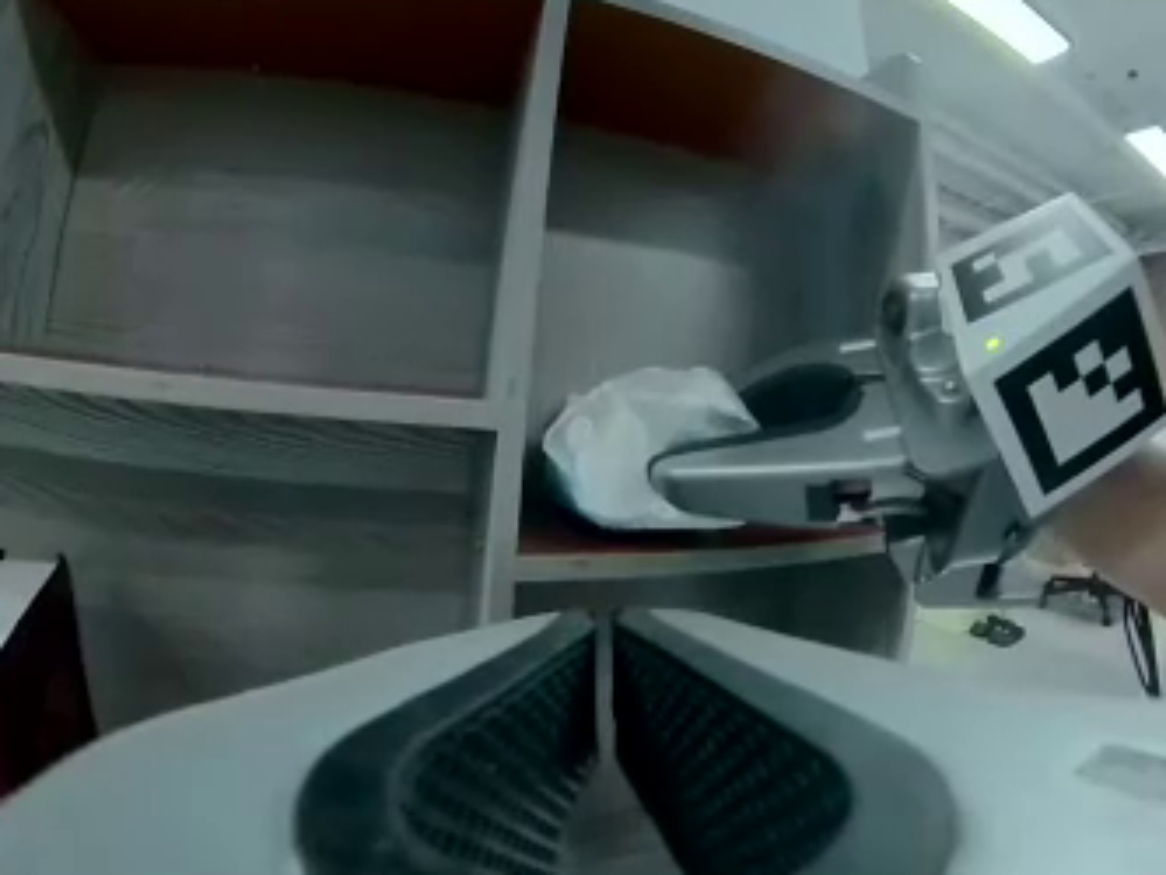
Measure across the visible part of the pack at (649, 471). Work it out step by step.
True size ≈ 7.2 cm
Edges: (649, 365), (649, 530)
Apparent size = 530 − 365 = 165 px
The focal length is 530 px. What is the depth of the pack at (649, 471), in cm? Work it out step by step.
Distance = focal length × true size / apparent size = 530 × 7.2 / 165 = 23.1 cm
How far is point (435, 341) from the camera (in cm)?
33.9
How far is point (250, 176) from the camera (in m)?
0.304
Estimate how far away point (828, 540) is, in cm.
27.1
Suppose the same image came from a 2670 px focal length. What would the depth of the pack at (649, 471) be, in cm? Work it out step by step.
Distance = focal length × true size / apparent size = 2670 × 7.2 / 165 = 116.5 cm
